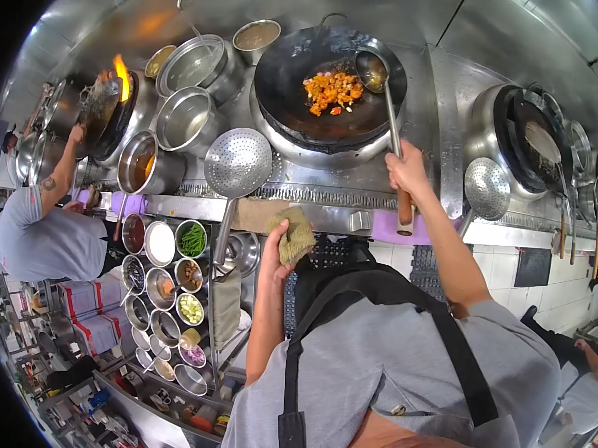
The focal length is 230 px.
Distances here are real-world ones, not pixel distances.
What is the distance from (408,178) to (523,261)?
1.653 m

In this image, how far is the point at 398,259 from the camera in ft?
4.262

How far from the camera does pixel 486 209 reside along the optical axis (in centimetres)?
62.8

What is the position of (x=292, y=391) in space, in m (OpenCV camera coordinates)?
(-0.013, 0.190, 0.209)

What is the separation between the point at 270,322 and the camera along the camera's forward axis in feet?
1.459

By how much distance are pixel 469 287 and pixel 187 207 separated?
0.839 m

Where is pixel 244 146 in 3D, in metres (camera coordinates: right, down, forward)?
(-0.191, -0.261, 0.738)

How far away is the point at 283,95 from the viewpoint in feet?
1.894

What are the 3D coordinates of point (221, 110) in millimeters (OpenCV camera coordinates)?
(-320, -448, 796)

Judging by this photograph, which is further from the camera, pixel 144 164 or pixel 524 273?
pixel 524 273

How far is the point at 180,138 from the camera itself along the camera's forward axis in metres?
0.736

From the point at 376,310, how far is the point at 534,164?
837mm

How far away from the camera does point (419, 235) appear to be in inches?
23.41

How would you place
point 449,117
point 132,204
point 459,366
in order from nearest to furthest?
1. point 459,366
2. point 449,117
3. point 132,204

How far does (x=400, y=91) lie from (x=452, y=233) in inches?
17.60

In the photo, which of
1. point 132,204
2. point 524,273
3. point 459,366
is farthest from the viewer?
point 524,273

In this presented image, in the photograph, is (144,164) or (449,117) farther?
(144,164)

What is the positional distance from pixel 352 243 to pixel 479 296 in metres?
1.060

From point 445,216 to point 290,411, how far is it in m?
0.396

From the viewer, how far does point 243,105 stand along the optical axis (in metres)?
0.737

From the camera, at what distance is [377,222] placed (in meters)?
0.638

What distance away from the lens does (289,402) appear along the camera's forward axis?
0.648 feet
